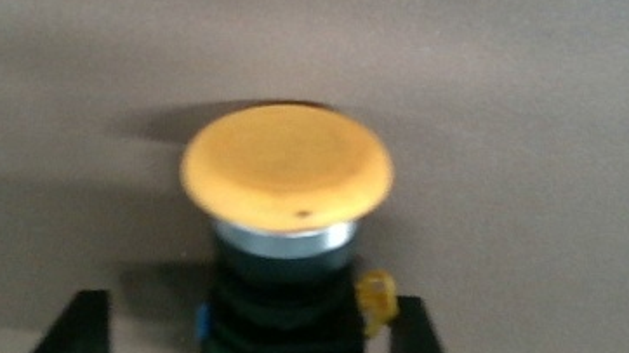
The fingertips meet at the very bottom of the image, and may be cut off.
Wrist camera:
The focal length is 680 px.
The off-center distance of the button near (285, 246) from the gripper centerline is one centimetre right.
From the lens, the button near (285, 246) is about eleven centimetres away.
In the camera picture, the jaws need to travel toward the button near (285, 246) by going up.
